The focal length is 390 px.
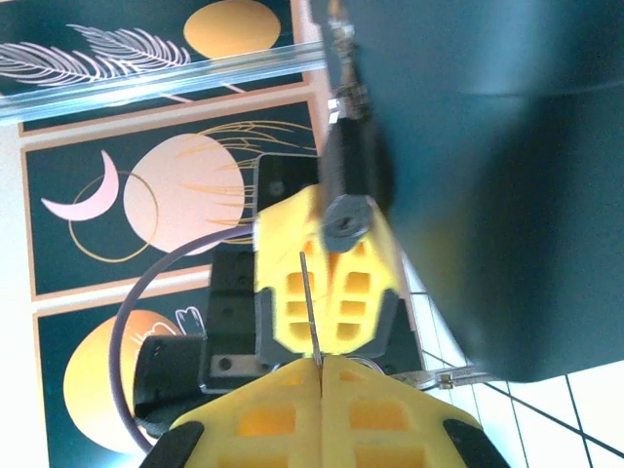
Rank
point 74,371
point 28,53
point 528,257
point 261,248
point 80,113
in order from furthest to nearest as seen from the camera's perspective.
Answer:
point 80,113 > point 74,371 > point 28,53 > point 261,248 > point 528,257

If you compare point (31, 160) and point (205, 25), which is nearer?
point (205, 25)

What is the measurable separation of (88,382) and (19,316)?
0.631ft

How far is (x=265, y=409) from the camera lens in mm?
71

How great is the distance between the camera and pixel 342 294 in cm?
13.4

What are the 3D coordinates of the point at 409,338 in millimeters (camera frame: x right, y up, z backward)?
(48, -49, -187)

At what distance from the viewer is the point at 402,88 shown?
0.086 m

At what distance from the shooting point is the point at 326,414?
65 mm

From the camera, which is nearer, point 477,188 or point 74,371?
point 477,188

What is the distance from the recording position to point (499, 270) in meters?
0.072

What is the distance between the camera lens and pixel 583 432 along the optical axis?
0.262m

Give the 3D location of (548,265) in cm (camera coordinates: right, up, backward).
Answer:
(4.1, -0.5, -6.6)

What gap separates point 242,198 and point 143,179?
0.210 meters

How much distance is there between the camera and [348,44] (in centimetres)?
11.4

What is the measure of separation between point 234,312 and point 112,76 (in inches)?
31.24

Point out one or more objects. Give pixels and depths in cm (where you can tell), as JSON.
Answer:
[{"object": "key", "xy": [310, 307]}, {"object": "padlock", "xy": [347, 185], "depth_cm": 10.0}]

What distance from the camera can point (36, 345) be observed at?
74.8cm

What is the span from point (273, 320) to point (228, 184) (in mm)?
685
